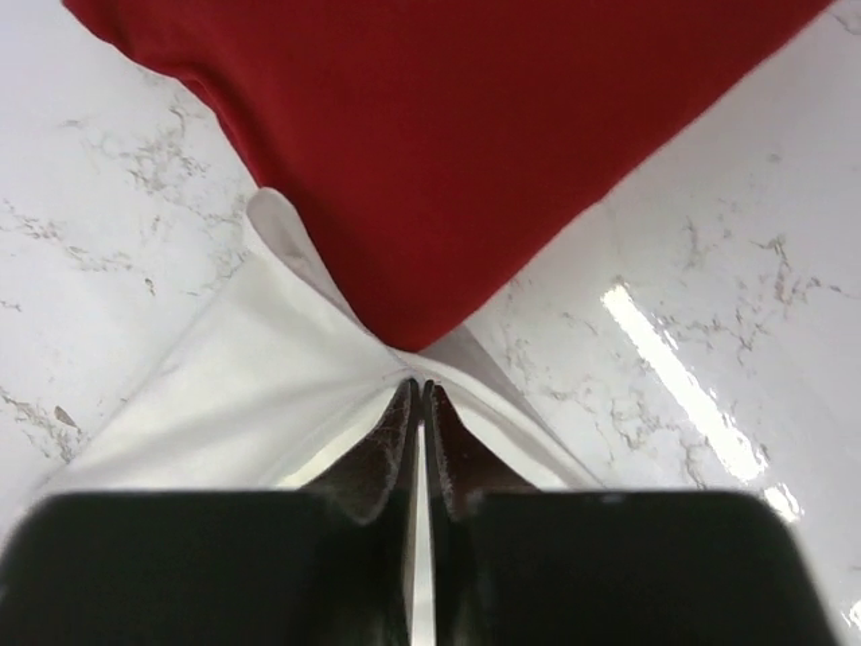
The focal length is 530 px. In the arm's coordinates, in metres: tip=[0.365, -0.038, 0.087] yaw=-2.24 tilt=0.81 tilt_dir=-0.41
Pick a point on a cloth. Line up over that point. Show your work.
Cloth: pixel (435, 135)
Spot straight below the gripper: (468, 358)
Gap right in the picture ≈ -0.005 m
Gap up in the picture ≈ 0.082 m
Picture right, in the arm's axes = (cos(yaw), sin(yaw)) = (cos(-2.24), sin(-2.24)) = (-0.620, -0.784)
Picture up, in the arm's axes = (-sin(yaw), cos(yaw)) = (0.784, -0.620)
Move = gap right × picture right + gap up × picture up = -0.005 × (-0.620, -0.784) + 0.082 × (0.784, -0.620) = (0.067, -0.047) m
Goal = tip + move = (0.365, -0.038) + (0.067, -0.047) = (0.432, -0.085) m
Distance to move = √(0.067² + (-0.047)²) = 0.082 m
Lined up already (within 0.02 m)? 0.082 ≥ 0.02, so no
